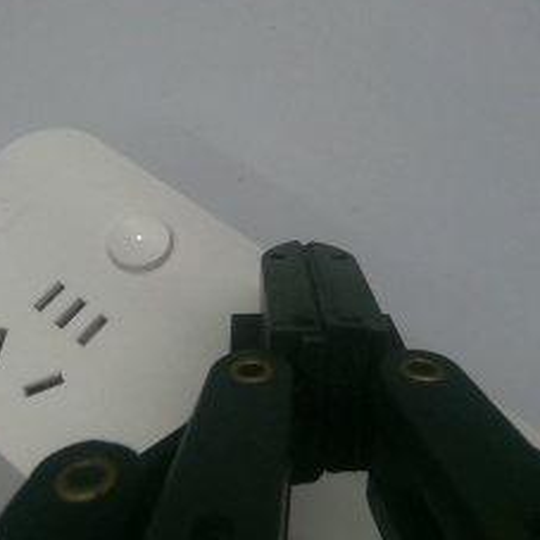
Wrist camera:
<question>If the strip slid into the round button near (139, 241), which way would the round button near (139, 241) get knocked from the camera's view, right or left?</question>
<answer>Right.</answer>
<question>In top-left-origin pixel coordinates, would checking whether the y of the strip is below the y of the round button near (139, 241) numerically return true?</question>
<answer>No.</answer>
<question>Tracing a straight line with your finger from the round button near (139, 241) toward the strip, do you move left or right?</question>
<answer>Left.</answer>
